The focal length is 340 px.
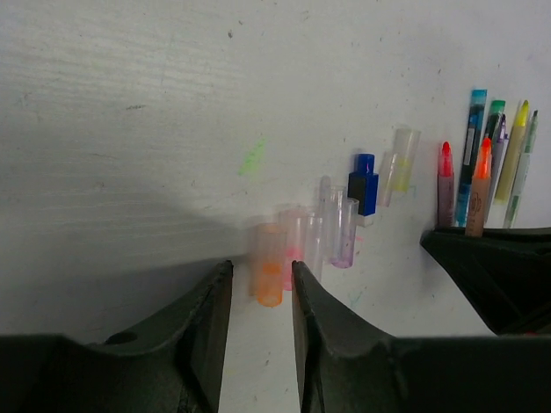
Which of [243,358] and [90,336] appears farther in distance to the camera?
[243,358]

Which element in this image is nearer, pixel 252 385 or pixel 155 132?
pixel 155 132

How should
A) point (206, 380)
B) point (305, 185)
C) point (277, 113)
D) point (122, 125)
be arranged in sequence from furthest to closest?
point (305, 185) → point (277, 113) → point (122, 125) → point (206, 380)

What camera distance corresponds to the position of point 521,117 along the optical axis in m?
0.332

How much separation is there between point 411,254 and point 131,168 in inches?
8.52

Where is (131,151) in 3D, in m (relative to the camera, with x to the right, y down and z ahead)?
(-0.049, -0.019, 0.117)

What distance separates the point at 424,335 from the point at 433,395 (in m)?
0.326

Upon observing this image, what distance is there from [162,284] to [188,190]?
38 millimetres

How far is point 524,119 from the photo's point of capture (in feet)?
1.088

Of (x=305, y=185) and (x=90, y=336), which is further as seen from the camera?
(x=305, y=185)

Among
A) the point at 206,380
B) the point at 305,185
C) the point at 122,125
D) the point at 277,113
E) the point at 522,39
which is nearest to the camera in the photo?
the point at 206,380

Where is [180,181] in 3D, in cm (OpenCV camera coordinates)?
(-3.6, -0.9, 13.0)

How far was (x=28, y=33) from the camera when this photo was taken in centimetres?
9.3

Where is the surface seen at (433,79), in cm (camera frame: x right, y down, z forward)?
(10.5, -8.4, 22.4)

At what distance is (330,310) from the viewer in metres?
0.092

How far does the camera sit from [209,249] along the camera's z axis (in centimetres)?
14.5

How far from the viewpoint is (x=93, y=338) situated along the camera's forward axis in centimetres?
12.3

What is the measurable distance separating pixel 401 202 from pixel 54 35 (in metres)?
0.207

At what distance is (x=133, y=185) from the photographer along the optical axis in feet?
0.392

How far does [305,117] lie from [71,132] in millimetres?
97

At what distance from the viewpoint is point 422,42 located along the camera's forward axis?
20.7 centimetres

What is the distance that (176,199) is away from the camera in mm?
131

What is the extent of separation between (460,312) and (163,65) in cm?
38.1
